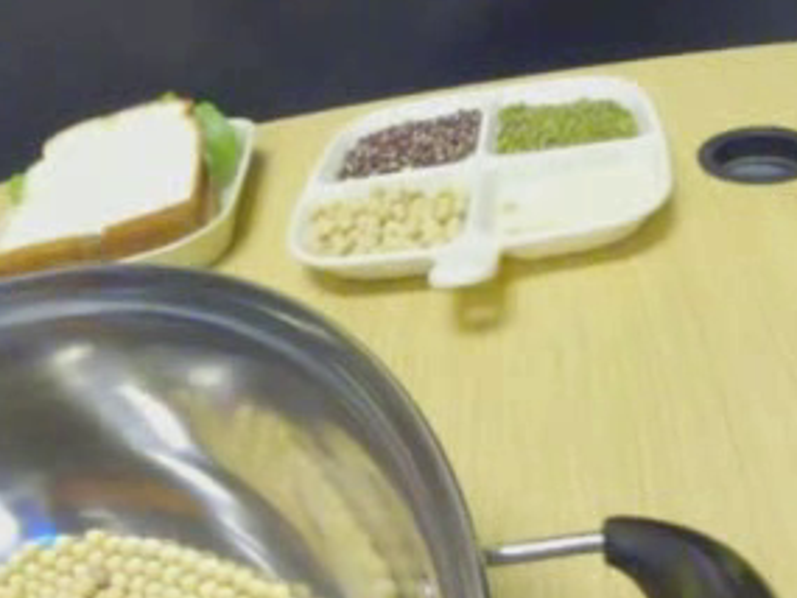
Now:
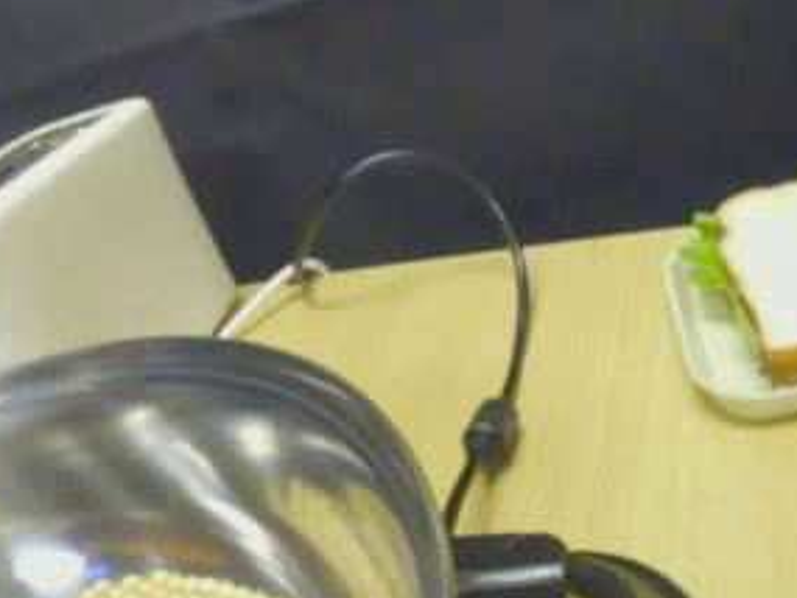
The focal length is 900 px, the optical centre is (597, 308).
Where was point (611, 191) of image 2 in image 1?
hidden
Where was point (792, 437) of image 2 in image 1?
hidden
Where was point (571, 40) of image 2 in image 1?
[38, 1]
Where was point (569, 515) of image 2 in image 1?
out of view
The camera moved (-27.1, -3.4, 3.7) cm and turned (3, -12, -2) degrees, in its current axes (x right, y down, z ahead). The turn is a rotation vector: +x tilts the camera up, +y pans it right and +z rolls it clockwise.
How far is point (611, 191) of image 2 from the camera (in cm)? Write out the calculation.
In image 1: hidden, so can't triangulate
Depth by eye ≈ 65.9 cm
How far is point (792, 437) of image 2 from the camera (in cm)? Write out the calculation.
In image 1: hidden, so can't triangulate
Depth by eye ≈ 35.7 cm
